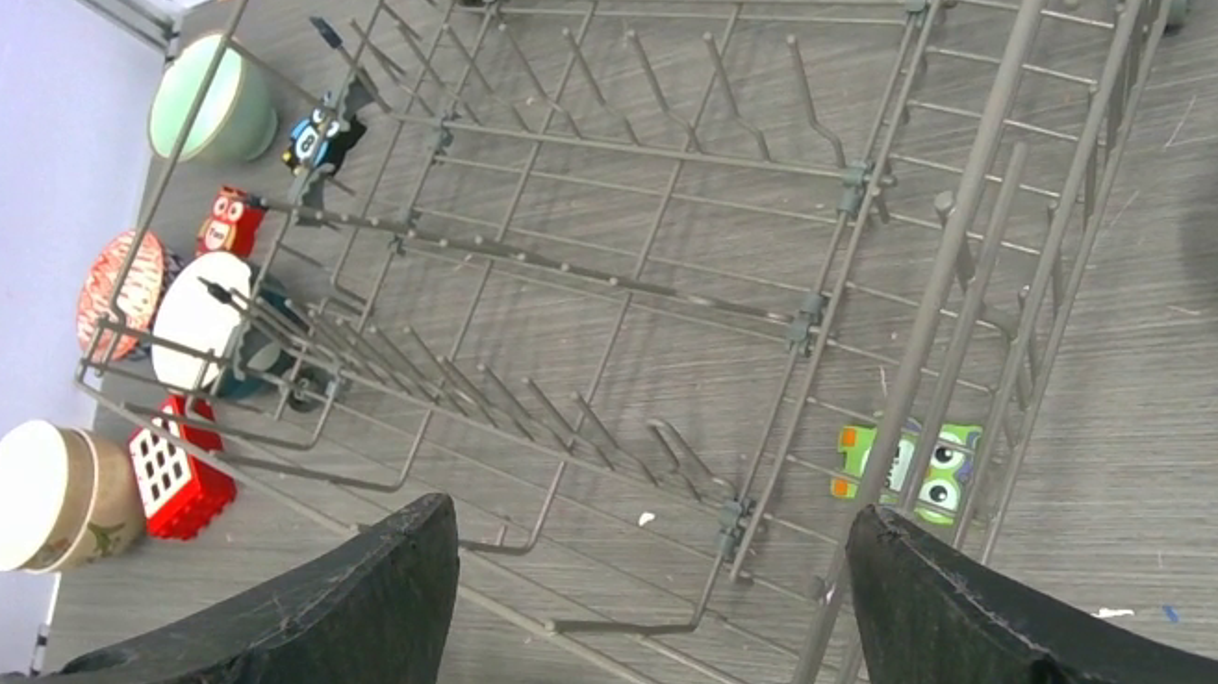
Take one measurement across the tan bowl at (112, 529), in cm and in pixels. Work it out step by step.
True size ≈ 9.6 cm
Edges: (80, 564), (116, 443)
Size in the image = √((116 − 80)² + (564 − 443)²) = 126 px
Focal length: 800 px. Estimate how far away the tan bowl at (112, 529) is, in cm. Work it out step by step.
Depth = focal length × true size / size in the image = 800 × 9.6 / 126 = 61.0 cm
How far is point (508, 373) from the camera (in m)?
0.53
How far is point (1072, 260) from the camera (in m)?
0.39
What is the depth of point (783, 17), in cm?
48.8
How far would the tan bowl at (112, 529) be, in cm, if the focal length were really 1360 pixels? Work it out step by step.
Depth = focal length × true size / size in the image = 1360 × 9.6 / 126 = 103.6 cm
